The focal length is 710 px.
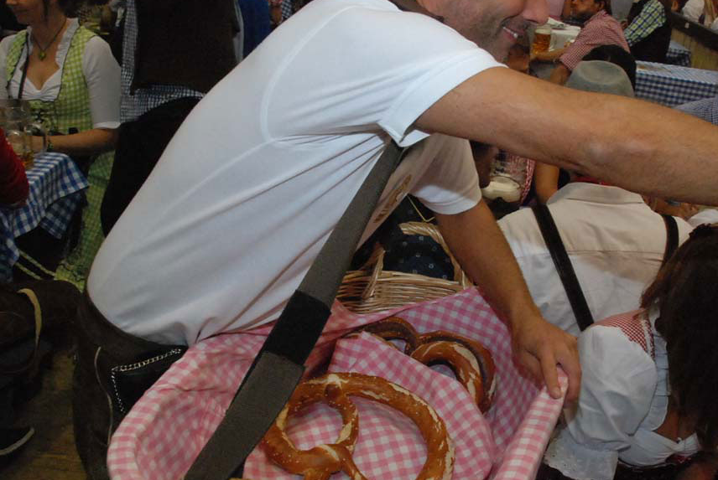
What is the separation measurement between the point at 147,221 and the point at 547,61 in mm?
4319

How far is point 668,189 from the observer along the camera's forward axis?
2.96ft

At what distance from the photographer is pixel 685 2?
29.7 feet

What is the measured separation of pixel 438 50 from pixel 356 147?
236mm

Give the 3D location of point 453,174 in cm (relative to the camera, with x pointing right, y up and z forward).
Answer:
(20, 14, 150)

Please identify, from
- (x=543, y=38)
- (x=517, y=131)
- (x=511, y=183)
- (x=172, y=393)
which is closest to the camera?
(x=517, y=131)

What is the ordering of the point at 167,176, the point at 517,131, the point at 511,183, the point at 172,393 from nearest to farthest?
1. the point at 517,131
2. the point at 172,393
3. the point at 167,176
4. the point at 511,183

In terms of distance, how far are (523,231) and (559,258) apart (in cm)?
14

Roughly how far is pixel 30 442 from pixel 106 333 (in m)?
1.88

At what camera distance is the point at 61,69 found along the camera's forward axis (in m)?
3.40

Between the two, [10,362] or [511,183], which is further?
[511,183]

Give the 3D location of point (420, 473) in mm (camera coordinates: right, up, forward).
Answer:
(108, -405, 1222)

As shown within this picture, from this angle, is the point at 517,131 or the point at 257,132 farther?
the point at 257,132

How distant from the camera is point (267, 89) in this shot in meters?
1.10

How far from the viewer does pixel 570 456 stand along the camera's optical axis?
5.14 ft

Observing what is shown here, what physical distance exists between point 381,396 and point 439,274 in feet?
4.05

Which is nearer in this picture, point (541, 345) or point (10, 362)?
point (541, 345)

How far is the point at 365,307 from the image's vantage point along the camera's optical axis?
6.05 feet

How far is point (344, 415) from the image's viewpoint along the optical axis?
1.36 meters

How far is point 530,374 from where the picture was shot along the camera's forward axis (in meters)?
1.31

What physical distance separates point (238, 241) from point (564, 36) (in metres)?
4.84

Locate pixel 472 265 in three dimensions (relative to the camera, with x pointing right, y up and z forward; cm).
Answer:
(25, -6, 154)

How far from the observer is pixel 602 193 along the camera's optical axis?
227cm
